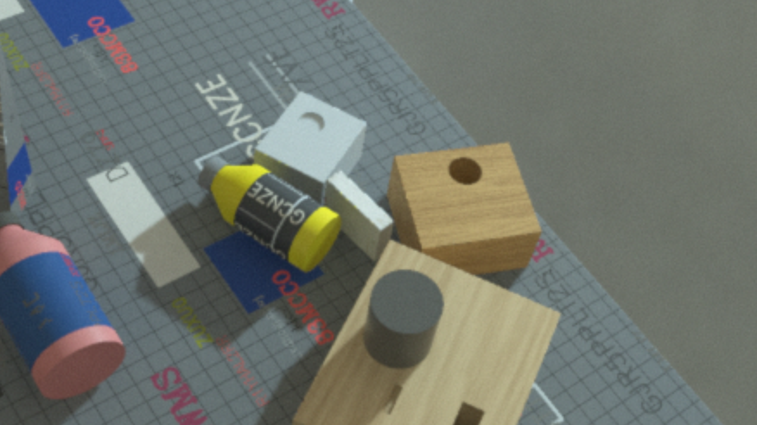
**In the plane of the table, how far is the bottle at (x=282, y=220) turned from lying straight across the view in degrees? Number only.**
34

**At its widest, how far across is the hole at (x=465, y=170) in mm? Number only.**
30

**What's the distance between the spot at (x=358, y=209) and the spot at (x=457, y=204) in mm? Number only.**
84

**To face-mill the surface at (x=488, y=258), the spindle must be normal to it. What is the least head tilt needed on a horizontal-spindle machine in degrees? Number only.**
0

